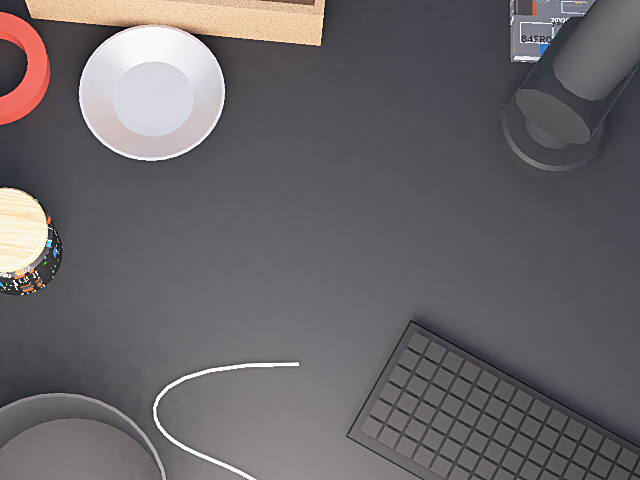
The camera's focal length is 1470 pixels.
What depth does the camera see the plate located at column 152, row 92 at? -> Looks like 4.9 feet.
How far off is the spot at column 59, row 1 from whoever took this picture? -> The spot at column 59, row 1 sits about 4.8 feet away.
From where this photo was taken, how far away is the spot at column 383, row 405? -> It's 4.6 feet away.
